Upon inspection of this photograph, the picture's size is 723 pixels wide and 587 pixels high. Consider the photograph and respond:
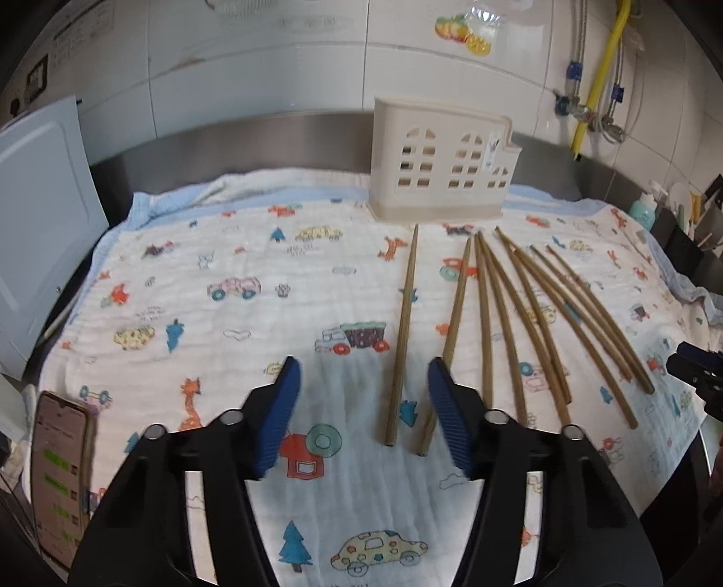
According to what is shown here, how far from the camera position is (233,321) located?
0.205 m

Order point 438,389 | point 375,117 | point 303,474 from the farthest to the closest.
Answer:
point 375,117 → point 303,474 → point 438,389

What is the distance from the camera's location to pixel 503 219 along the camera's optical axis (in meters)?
0.354

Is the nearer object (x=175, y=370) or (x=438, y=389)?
(x=438, y=389)

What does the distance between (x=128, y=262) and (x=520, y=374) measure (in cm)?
42.5

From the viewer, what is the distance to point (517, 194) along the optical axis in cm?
42.7

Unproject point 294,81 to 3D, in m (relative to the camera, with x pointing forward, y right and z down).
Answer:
(0.299, -0.097, -0.296)

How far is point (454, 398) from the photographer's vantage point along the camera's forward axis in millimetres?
84

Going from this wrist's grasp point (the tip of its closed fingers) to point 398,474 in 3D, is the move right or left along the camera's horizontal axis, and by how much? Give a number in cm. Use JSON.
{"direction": "right", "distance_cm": 2.0}

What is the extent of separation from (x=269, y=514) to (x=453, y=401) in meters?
0.122

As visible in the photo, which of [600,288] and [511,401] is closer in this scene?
[511,401]

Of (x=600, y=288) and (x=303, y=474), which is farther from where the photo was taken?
(x=600, y=288)

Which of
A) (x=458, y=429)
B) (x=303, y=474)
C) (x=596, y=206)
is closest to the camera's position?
(x=458, y=429)

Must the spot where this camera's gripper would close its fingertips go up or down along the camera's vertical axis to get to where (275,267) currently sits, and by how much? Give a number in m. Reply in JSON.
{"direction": "up", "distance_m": 0.058}

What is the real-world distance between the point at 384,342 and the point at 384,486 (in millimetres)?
102

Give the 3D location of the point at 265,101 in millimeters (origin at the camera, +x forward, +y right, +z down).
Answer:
(311, -141, -272)

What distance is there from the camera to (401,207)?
308 mm

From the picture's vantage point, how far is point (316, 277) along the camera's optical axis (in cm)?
24.6

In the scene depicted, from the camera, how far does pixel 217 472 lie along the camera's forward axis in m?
0.050

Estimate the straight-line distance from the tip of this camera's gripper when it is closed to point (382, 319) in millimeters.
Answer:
88

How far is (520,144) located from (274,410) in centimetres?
52.6

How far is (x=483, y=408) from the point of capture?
7.7 cm

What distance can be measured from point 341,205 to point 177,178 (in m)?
0.267

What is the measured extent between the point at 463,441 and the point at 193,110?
474mm

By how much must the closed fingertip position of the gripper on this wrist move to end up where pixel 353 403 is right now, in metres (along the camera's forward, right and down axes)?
(0.035, -0.007, 0.035)

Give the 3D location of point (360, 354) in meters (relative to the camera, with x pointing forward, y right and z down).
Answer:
(0.193, -0.003, 0.044)

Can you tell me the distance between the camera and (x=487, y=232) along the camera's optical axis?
12.59 inches
